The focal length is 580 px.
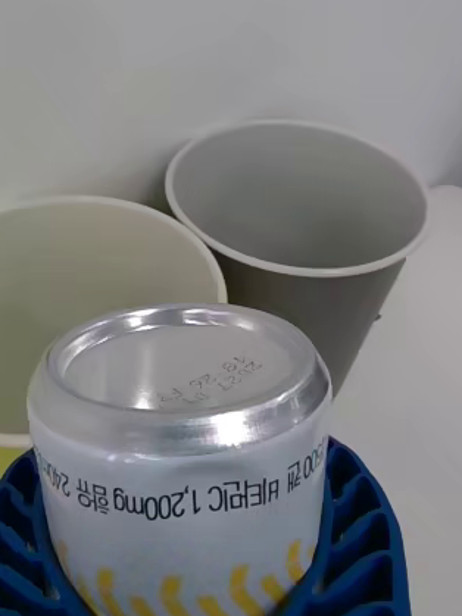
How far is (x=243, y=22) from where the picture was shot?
0.44m

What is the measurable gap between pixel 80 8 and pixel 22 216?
0.15m

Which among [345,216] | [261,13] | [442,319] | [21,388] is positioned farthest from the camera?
[442,319]

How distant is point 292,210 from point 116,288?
0.678ft

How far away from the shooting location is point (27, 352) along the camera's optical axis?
1.581 ft

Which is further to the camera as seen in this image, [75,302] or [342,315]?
[75,302]

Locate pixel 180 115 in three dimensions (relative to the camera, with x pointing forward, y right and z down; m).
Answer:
(0.462, -0.042, -0.158)

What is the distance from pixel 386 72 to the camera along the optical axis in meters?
0.60

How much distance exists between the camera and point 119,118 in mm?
422

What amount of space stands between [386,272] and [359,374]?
0.24 meters

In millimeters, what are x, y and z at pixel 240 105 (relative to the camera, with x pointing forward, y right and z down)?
(498, 9, -179)

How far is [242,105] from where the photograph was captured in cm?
49.9

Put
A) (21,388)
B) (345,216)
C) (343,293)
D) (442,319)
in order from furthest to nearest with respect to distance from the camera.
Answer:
(442,319), (345,216), (21,388), (343,293)

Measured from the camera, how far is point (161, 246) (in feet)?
1.39

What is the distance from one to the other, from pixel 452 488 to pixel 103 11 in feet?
1.60

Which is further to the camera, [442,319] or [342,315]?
[442,319]

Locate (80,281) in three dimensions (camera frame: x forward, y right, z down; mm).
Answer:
(459, -121, -22)

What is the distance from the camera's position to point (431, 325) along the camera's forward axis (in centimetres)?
68.2

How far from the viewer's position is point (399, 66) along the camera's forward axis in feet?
2.01

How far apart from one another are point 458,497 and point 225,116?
393mm

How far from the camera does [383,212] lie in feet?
1.67

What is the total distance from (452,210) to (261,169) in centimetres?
42.0

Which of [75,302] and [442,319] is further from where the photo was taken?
[442,319]
